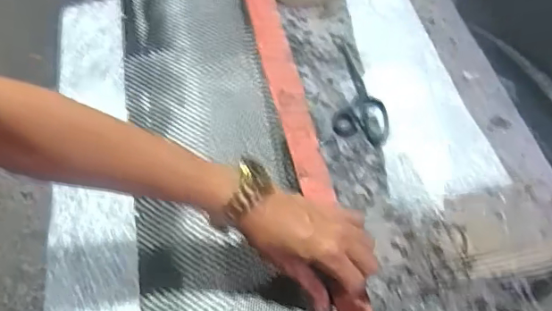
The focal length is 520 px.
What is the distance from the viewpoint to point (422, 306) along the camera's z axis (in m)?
0.60

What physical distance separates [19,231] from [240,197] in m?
1.31

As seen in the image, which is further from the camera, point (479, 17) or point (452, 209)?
point (479, 17)

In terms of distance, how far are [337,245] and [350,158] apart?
0.31 meters

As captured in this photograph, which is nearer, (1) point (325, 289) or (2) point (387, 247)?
(1) point (325, 289)

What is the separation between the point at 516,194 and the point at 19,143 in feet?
1.98

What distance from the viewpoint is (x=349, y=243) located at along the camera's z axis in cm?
45.4

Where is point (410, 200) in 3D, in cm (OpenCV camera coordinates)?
(17.8, 6.0, 68.8)

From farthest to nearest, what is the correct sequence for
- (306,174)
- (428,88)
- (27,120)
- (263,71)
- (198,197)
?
(428,88) > (263,71) > (306,174) > (198,197) > (27,120)

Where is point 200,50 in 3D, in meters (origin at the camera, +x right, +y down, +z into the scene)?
(-0.104, -0.144, 0.716)

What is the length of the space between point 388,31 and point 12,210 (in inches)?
49.55

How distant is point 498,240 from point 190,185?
0.43 m

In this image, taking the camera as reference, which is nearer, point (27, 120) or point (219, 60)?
point (27, 120)

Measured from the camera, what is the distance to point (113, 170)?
414mm

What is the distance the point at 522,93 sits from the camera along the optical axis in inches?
59.82

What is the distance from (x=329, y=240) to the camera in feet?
1.46

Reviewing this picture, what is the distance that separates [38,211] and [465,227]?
1315 millimetres

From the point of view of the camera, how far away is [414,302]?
1.995ft

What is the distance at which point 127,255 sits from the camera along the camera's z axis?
0.54m

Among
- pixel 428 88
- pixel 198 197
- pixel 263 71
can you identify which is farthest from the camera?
pixel 428 88

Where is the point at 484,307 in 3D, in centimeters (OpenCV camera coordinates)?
(24.5, 17.9, 61.2)

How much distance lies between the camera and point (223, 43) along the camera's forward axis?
716mm

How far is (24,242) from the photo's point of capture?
147.7cm
